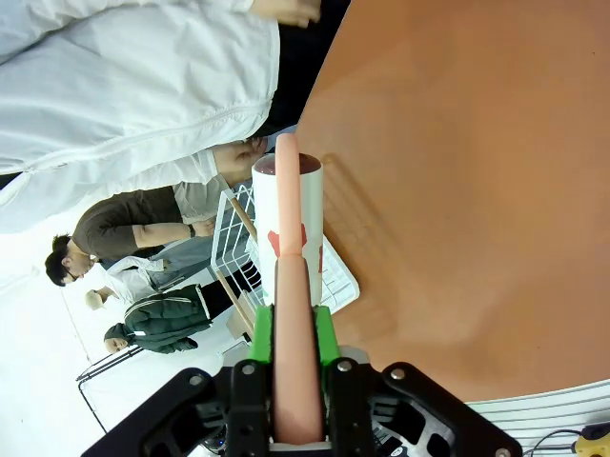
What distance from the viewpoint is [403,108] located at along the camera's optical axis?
42.2 centimetres

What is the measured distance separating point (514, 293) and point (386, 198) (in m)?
0.240

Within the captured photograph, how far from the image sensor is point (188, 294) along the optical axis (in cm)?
271.0

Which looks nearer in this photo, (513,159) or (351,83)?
(513,159)

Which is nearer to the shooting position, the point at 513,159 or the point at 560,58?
the point at 560,58

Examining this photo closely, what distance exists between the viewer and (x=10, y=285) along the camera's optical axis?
3.153m

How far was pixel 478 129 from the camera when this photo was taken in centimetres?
34.4

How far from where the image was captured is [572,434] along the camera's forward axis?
429mm

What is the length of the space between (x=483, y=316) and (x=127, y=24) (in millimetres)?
699

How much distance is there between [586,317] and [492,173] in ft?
0.679

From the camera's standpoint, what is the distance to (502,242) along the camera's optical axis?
37.5 centimetres

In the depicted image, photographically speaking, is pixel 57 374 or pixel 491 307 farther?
pixel 57 374

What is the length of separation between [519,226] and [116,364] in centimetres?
335.3

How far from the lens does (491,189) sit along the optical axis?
36.3 cm

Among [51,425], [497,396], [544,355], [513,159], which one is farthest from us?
[51,425]

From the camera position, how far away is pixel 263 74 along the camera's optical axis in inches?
22.73

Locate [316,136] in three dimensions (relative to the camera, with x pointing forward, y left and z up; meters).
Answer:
(0.614, -0.021, 0.180)

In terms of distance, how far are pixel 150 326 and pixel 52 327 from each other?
1826 mm

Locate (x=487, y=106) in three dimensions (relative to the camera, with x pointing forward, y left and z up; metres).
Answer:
(0.322, -0.198, 0.140)

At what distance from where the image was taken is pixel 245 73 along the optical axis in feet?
1.836

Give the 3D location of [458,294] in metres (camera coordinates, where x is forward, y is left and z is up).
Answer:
(0.471, -0.226, -0.088)

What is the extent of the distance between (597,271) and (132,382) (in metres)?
3.367

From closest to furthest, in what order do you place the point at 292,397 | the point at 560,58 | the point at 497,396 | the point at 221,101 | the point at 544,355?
the point at 292,397 → the point at 560,58 → the point at 544,355 → the point at 497,396 → the point at 221,101
